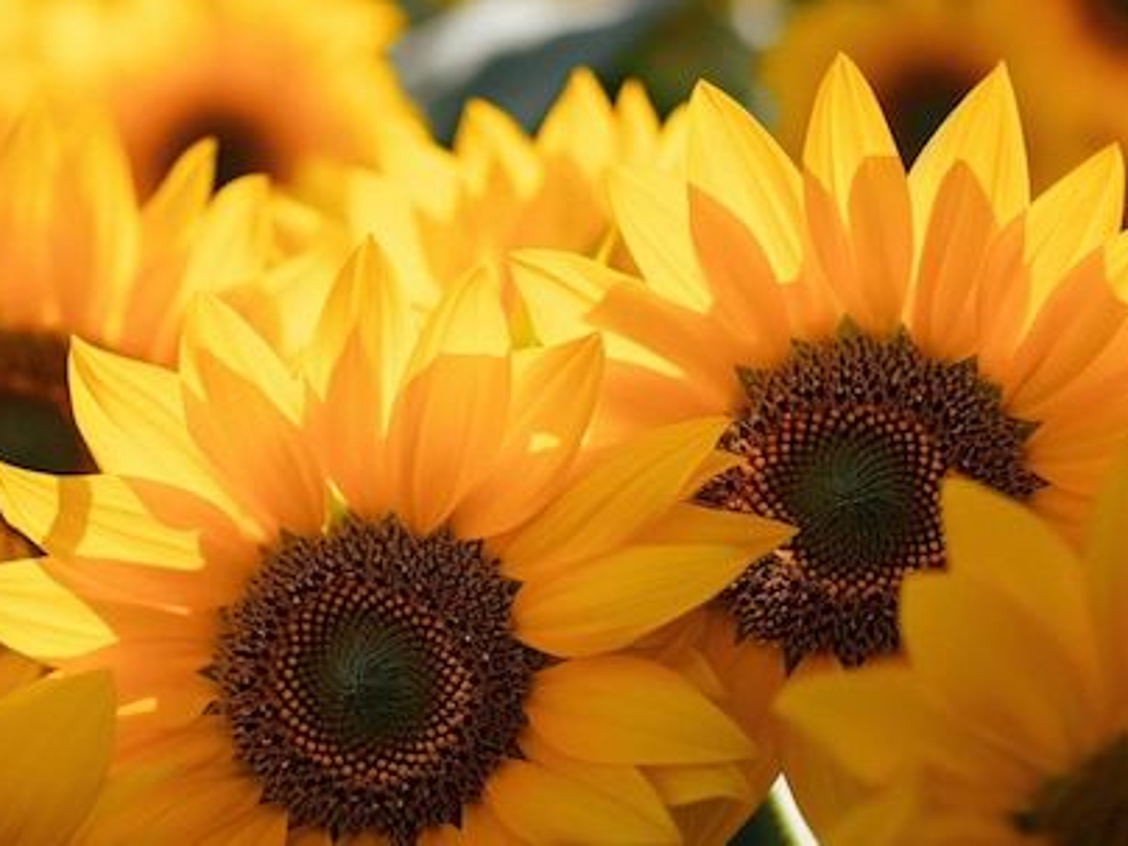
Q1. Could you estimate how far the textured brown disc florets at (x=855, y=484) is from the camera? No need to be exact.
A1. 34 in

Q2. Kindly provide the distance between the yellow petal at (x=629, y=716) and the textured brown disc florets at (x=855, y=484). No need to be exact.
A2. 4 in

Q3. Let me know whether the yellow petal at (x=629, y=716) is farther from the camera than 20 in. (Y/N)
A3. Y

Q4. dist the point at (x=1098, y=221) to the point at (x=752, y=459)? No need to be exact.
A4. 4 in

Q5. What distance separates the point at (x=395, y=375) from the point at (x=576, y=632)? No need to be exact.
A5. 3 in

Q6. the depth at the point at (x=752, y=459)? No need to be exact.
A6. 34 in

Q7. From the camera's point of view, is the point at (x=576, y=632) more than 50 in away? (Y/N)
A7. N

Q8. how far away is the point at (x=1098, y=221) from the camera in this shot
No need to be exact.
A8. 33 in

